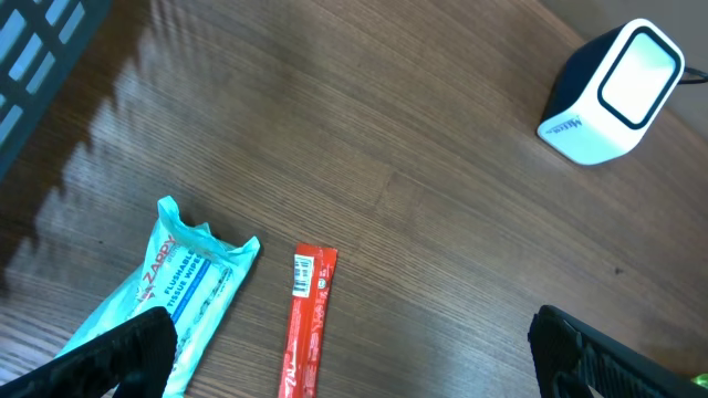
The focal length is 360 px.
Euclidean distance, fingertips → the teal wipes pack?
18.5 cm.
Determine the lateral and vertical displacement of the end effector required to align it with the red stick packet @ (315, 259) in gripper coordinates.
Left: 3.2 cm / down: 10.2 cm.
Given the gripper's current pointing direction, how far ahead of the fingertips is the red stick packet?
17.4 cm.
